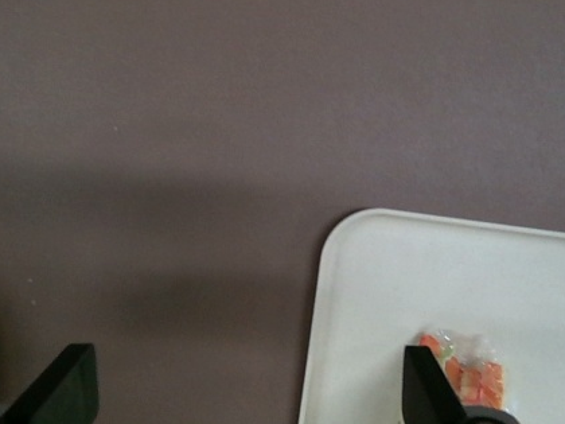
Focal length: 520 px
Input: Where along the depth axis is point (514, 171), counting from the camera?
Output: 0.306 m.
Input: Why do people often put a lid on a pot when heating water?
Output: A lid traps heat and steam, so the water boils sooner and less energy is wasted.
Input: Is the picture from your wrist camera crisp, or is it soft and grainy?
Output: It is somewhat soft and grainy, with fairly dim lighting.
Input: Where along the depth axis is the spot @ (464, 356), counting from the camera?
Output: 0.319 m.
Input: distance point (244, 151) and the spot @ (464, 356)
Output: 0.182 m.
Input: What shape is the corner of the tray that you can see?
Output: Rounded
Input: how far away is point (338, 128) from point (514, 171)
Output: 0.108 m.
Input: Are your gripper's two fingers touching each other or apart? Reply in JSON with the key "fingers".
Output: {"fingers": "apart"}
